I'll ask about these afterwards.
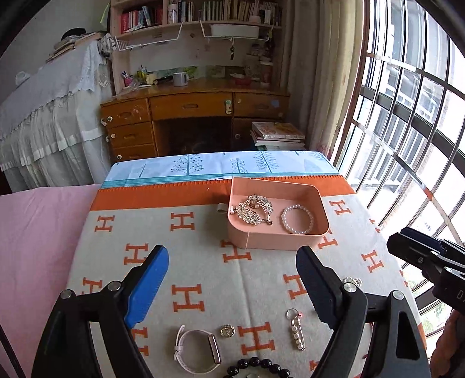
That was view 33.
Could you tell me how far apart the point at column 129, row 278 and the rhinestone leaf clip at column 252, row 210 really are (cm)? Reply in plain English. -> Close to 30.7 cm.
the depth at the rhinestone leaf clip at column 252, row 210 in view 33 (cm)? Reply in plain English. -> That's 36.7 cm.
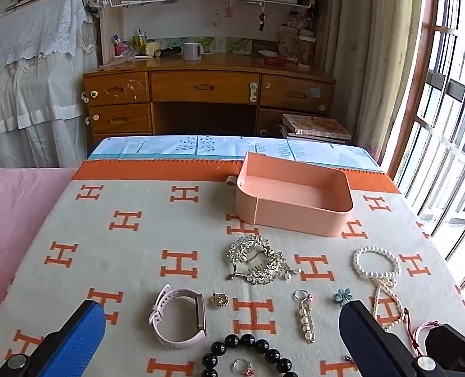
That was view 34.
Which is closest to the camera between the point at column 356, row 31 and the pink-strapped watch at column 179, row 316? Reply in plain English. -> Going with the pink-strapped watch at column 179, row 316.
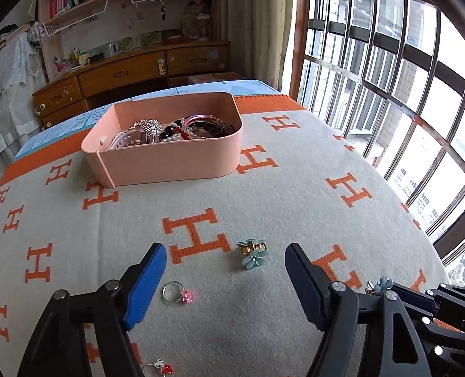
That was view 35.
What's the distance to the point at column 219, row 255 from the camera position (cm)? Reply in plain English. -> It's 14.2 cm away.
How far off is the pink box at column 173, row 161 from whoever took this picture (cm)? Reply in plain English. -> About 17.5 cm.
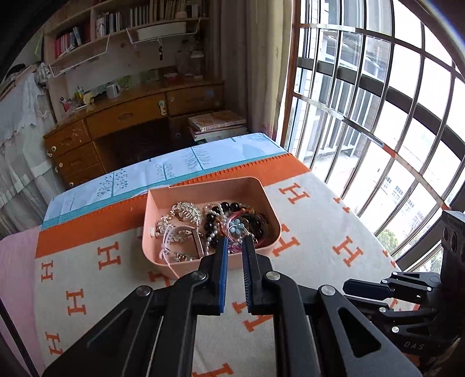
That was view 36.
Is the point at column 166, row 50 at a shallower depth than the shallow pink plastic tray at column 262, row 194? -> no
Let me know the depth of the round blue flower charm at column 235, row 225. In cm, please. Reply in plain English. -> 24.3 cm from the camera.
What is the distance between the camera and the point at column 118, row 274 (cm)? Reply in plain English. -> It's 20.7 cm away.
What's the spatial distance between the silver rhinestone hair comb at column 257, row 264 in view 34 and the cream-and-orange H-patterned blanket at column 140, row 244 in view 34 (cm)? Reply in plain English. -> Estimated: 15.8 cm.
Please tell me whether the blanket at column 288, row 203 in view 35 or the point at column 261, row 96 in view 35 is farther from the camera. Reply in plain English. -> Probably the point at column 261, row 96 in view 35.
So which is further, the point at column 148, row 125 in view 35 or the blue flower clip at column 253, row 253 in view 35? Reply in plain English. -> The farther one is the point at column 148, row 125 in view 35.
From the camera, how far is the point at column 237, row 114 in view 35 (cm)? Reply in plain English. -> 20.6 cm or so.
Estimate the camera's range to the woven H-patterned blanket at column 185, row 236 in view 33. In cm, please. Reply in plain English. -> Depth: 31.6 cm.
